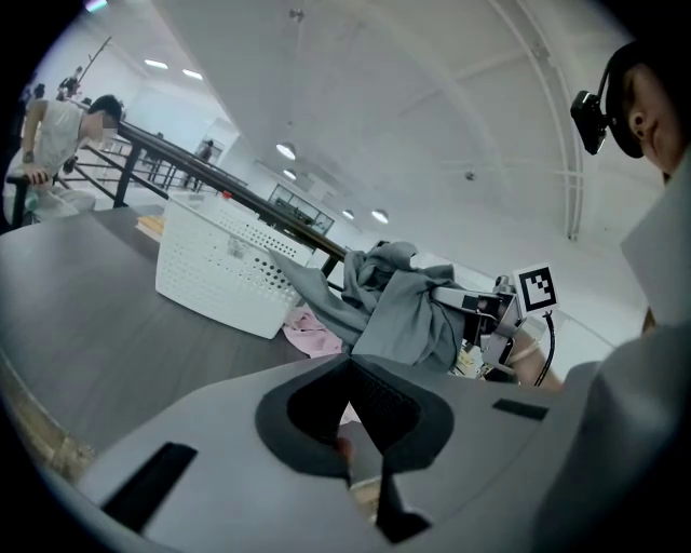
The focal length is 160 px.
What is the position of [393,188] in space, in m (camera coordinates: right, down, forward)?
(1.289, -2.473, 4.252)

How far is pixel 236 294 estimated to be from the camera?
0.30m

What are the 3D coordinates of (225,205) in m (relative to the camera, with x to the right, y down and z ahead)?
(-0.372, -0.210, 0.404)

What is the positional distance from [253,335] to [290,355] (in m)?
0.10

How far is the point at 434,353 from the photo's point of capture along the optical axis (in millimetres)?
215

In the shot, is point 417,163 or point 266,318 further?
point 417,163

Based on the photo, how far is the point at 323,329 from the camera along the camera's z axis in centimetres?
55.2

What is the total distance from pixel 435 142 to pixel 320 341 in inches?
145.71

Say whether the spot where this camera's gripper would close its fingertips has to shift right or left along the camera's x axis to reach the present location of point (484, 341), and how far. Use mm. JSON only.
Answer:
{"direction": "right", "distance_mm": 195}

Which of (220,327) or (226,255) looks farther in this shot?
(220,327)

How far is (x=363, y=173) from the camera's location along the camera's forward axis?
4360 millimetres

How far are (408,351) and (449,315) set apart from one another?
0.284ft

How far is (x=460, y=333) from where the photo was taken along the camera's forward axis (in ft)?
0.71

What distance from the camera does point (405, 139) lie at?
2.69 metres

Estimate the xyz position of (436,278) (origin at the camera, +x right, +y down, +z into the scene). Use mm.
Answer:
(147, 5, 252)

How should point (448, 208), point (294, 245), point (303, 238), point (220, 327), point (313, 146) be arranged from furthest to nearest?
point (313, 146) > point (448, 208) > point (303, 238) > point (294, 245) > point (220, 327)

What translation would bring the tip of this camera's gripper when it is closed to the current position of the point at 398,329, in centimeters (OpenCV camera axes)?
(6.3, 2.4, 10.7)

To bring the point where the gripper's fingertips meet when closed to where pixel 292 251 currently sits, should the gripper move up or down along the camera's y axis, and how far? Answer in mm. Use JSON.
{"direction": "up", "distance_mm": 135}

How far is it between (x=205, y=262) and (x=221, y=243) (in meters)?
0.06

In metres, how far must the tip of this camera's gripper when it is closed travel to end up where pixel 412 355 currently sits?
0.14

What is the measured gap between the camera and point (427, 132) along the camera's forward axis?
226.2 cm

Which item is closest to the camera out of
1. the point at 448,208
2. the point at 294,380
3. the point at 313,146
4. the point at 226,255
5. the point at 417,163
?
the point at 294,380

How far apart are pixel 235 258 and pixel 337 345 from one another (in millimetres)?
406

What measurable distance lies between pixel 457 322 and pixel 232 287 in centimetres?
41.1

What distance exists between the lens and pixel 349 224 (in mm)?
6533

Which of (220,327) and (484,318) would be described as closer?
(484,318)

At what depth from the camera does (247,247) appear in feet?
0.88
